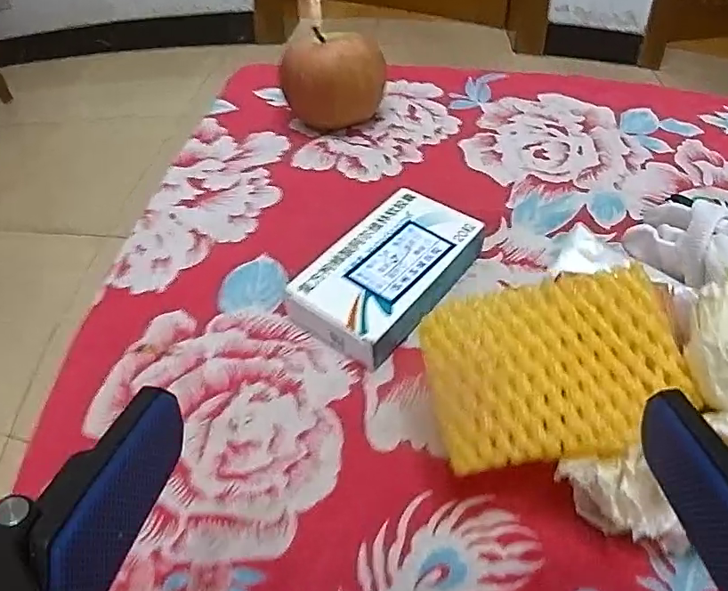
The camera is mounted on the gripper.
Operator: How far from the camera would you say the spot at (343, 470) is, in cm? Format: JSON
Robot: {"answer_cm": 19.7}
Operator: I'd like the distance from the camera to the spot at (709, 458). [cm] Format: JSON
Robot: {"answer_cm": 7.9}
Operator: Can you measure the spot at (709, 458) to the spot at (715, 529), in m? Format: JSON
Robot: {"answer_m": 0.013}
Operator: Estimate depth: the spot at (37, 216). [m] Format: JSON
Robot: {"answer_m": 1.182}
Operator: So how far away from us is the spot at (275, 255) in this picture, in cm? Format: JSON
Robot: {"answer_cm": 27.3}
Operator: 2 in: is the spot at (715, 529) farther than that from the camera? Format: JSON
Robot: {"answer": true}
